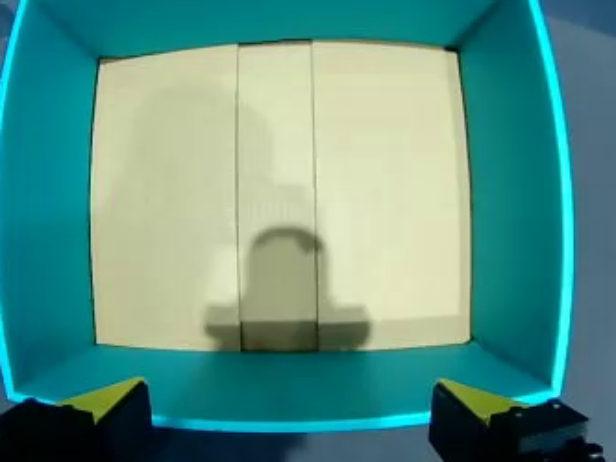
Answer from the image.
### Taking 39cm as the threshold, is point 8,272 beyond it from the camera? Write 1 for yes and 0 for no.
0

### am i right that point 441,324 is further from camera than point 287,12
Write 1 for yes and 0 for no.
1

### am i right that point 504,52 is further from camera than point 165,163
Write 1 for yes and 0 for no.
0

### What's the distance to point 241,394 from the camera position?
about 23.2cm

